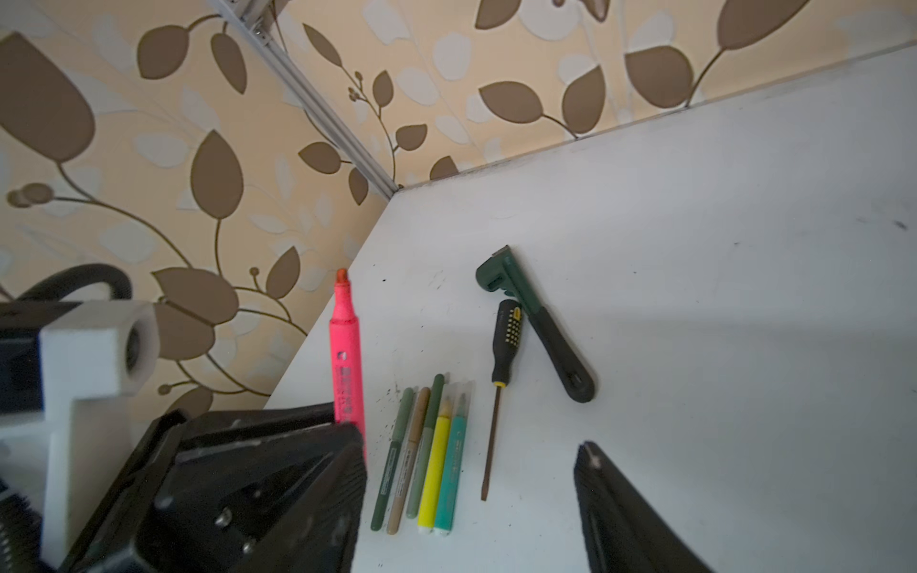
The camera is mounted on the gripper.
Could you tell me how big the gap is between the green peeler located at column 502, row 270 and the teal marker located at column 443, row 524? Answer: about 9.6cm
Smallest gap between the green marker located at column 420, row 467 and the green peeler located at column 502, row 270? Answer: about 10.9cm
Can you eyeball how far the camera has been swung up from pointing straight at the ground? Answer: about 51 degrees
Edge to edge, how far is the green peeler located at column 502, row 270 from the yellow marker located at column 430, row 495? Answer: about 11.4cm
